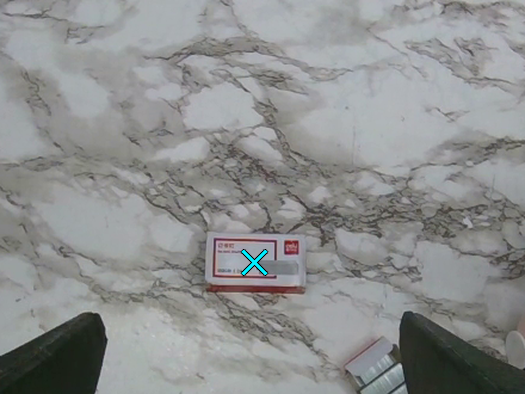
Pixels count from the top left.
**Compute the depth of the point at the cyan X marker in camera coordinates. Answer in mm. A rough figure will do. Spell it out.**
three hundred forty-eight millimetres

